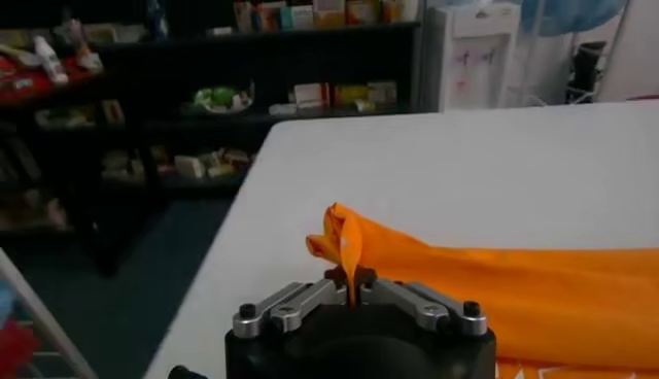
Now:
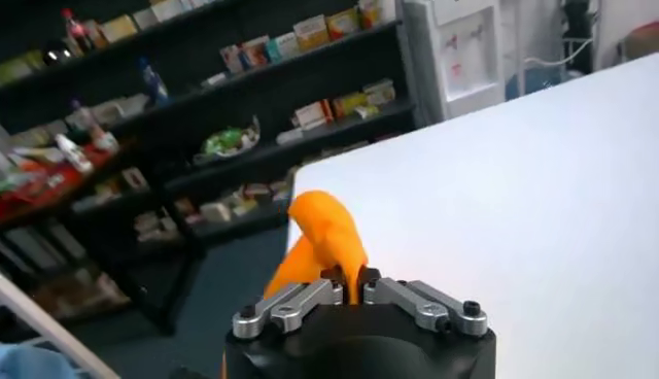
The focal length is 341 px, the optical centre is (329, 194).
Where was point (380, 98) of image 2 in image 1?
[381, 96]
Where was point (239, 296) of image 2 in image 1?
[190, 254]
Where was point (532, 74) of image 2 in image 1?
hidden
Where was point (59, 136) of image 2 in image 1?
[38, 38]
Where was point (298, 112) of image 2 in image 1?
[296, 88]
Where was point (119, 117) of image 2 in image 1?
[111, 42]
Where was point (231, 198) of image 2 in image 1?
[208, 156]
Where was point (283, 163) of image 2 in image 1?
hidden
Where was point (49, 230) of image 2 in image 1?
[9, 142]
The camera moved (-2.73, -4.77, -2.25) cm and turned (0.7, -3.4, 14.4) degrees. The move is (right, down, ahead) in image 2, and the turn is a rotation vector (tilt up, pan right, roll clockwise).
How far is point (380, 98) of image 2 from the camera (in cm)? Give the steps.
In image 1: (381, 96)
Lens distortion: small
With the camera's turn undone = (381, 96) rotated by (-0.7, 3.4, -14.4) degrees = (376, 87)
Disparity in y = 87 - 98 = -11 px
Pixels from centre = 87 - 194 = -107 px
Depth = (focal length × move down - pixels from centre × move ahead) / disparity = (341 × (-4.77) - (-107) × (-2.25)) / (-11) = (-1626.57 - 240.75) / (-11) = -1867.32 / (-11) = 169.8 cm
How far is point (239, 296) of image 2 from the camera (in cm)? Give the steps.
In image 1: (190, 254)
Lens distortion: small
With the camera's turn undone = (190, 254) rotated by (-0.7, 3.4, -14.4) degrees = (232, 287)
Disparity in y = 287 - 296 = -9 px, too small to triangulate
Estimated depth ≈ 161.7 cm
